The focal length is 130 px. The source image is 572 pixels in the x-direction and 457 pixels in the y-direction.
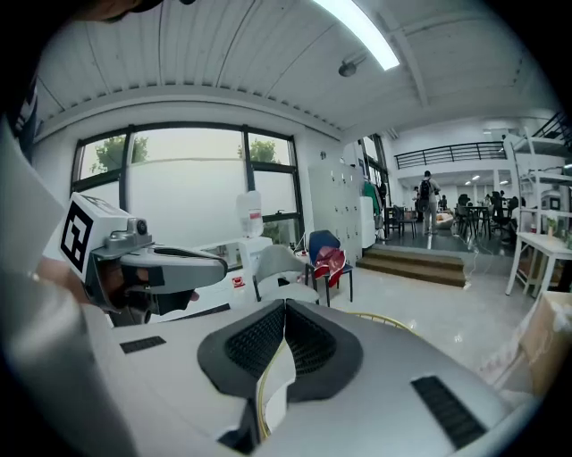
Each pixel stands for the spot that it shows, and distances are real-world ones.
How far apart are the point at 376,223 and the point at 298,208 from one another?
249.7 centimetres

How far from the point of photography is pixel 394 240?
2.59 meters

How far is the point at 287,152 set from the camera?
2322 mm

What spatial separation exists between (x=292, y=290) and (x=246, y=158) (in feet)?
6.23

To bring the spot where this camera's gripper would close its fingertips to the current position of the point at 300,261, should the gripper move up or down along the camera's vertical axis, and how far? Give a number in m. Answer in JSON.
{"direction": "down", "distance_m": 0.202}

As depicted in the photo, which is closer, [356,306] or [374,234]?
[356,306]

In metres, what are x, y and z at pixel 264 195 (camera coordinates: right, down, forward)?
(-0.340, -0.603, 2.084)

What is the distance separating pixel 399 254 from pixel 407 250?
0.26m

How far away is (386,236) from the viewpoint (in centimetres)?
292.8

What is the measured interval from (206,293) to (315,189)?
2.09 metres

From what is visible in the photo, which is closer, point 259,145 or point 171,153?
point 171,153

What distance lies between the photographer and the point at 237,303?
1202mm

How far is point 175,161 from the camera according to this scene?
1360mm

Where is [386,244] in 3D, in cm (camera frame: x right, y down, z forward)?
(211.8, 23.2, 245.9)

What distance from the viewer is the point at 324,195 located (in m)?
1.96

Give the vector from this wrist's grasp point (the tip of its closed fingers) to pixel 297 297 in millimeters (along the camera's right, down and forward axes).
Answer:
(95, 442, 871)

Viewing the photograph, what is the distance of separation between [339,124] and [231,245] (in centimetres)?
314.7

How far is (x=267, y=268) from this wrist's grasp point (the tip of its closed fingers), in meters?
1.17

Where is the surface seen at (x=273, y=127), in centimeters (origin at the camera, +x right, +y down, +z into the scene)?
(-21.1, -178.0, 192.8)

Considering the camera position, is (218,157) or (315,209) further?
(315,209)

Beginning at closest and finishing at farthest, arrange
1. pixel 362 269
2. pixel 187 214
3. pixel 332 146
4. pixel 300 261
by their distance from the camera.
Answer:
pixel 300 261 → pixel 187 214 → pixel 362 269 → pixel 332 146

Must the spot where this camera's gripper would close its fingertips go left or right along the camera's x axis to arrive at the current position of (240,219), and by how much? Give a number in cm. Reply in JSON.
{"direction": "left", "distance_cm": 45.0}

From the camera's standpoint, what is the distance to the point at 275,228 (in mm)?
2315

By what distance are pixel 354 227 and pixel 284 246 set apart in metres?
1.51

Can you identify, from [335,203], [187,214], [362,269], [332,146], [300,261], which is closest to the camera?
[300,261]

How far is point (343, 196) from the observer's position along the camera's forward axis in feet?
6.53

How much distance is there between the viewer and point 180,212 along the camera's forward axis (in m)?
1.47
